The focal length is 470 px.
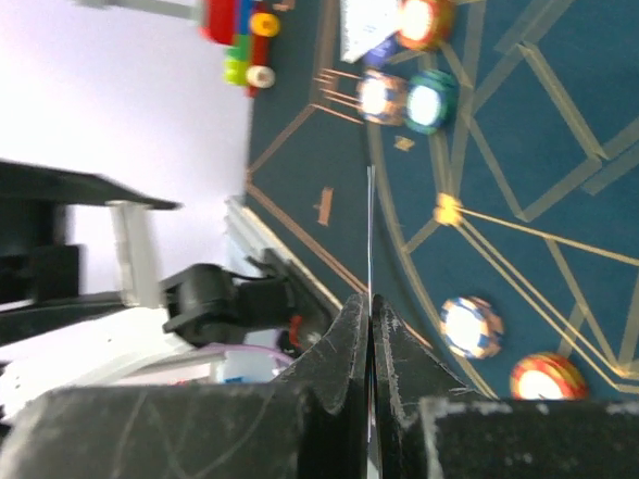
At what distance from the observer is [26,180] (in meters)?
0.319

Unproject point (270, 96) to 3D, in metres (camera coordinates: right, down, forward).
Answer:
(-0.065, -0.193, 0.651)

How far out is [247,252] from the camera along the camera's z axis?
769 mm

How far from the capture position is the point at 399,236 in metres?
0.401

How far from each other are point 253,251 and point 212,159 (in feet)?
0.576

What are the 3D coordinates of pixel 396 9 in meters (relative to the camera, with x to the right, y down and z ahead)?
(0.062, -0.186, 0.377)

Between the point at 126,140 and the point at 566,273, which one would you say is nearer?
the point at 566,273

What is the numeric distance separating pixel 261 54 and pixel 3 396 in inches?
19.41

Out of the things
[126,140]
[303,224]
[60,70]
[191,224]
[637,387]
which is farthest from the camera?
[191,224]

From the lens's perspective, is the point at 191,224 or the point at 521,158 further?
the point at 191,224

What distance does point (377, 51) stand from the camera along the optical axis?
40.7 centimetres

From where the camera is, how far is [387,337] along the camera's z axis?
0.333 feet

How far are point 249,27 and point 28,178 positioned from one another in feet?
1.278

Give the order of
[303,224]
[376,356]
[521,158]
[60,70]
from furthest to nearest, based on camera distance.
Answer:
1. [60,70]
2. [303,224]
3. [521,158]
4. [376,356]

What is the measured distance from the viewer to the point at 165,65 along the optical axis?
2.340 ft

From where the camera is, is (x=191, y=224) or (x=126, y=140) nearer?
(x=126, y=140)

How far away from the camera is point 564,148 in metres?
0.253

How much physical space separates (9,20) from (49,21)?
41 millimetres

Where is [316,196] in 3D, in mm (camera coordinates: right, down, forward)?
(-1, -49, 544)

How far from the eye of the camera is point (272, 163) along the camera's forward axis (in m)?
0.661

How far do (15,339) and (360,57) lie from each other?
1.132 ft

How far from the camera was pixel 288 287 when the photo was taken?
59.7 centimetres

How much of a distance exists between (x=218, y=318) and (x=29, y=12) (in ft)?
1.483
